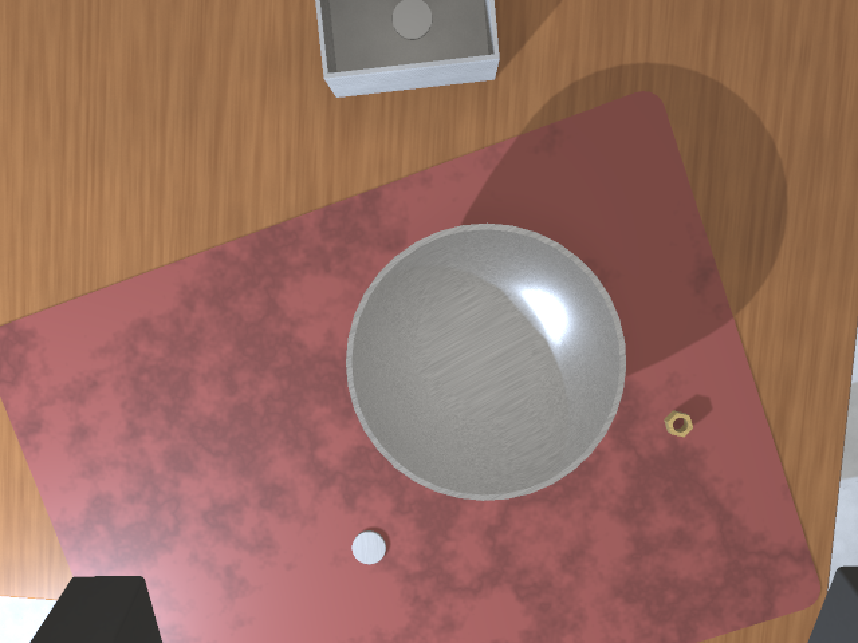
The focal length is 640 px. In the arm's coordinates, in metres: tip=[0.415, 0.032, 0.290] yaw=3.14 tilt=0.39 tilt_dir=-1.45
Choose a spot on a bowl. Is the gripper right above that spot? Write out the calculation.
Bowl: at (485, 362)
Where the gripper would land: (460, 356)
Error right in the picture ≈ 0.015 m
Error up in the picture ≈ -0.003 m
Picture right, in the arm's axes = (cos(yaw), sin(yaw)) = (cos(3.14), sin(3.14)) = (-1.000, 0.002)
Picture up, in the arm's axes = (-sin(yaw), cos(yaw)) = (-0.002, -1.000)
Move = error right × picture right + error up × picture up = 0.015 × (-1.000, 0.002) + (-0.003) × (-0.002, -1.000) = (-0.015, 0.003) m
Target = tip + move = (0.415, 0.032) + (-0.015, 0.003) = (0.400, 0.035) m
Length of the move = √((-0.015)² + 0.003²) = 0.015 m
Lined up (within 0.02 m)? 0.015 < 0.02, so yes
